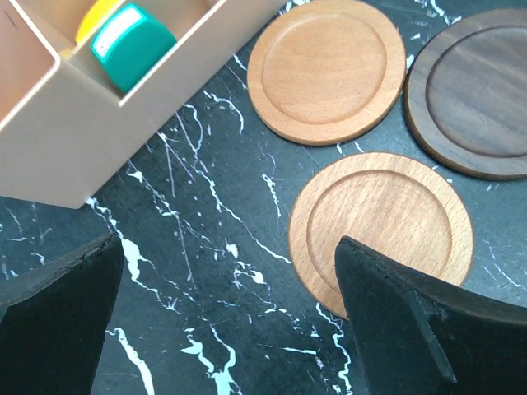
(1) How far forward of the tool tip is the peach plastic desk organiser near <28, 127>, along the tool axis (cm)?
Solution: 5.4 centimetres
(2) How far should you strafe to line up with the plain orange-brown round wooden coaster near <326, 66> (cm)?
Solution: right by 5.6 centimetres
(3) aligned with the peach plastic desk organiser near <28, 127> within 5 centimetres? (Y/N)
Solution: N
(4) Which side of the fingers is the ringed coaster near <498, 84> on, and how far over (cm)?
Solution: right by 13.6 centimetres
